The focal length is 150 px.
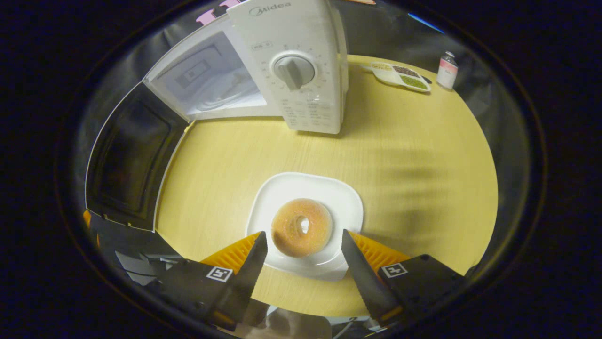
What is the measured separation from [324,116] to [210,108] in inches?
10.63

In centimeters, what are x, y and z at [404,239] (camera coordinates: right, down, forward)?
(13.0, 9.4, 14.1)

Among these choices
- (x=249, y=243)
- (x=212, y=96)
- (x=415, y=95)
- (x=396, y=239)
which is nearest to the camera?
(x=249, y=243)

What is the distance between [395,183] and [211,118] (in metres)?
0.439

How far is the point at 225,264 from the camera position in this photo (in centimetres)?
7.5

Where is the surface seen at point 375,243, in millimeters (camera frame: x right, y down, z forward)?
(64, 69, 107)

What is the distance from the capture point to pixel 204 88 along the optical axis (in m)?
0.317

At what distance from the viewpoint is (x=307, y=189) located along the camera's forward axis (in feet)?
0.648

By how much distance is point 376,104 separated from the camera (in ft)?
0.772

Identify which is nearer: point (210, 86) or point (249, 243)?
point (249, 243)

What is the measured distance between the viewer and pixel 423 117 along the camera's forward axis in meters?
0.199

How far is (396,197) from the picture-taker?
6.55 inches

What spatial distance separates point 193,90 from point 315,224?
50.1 cm

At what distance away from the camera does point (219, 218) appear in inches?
8.32

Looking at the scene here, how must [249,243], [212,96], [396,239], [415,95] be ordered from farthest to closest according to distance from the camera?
1. [212,96]
2. [415,95]
3. [396,239]
4. [249,243]

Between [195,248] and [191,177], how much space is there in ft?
0.556

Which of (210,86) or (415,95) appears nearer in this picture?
(415,95)

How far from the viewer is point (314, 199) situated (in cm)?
19.0

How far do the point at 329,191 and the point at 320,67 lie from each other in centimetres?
16.3

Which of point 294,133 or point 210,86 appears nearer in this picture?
point 294,133

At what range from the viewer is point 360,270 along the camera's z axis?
0.082 m

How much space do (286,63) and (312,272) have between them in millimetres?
255

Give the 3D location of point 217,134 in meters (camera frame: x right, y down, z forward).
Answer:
(-0.192, -0.100, 0.294)
